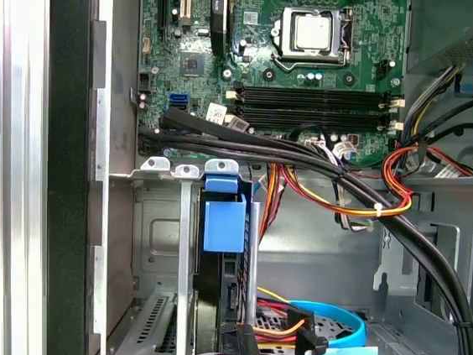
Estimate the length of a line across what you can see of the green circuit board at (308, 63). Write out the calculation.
Real span ≈ 24.5 cm
Edges: (139, 63), (402, 63)
Span in the image = 402 - 139 = 263 px
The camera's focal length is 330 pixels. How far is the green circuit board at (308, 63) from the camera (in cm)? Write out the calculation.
Distance from the camera = focal length * real span / span in the image = 330 * 24.5 / 263 = 30.7 cm
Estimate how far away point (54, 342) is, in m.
0.16
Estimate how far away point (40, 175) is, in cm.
32.9
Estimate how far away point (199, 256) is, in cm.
17.7
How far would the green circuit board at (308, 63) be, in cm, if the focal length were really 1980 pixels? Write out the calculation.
Distance from the camera = focal length * real span / span in the image = 1980 * 24.5 / 263 = 184.4 cm
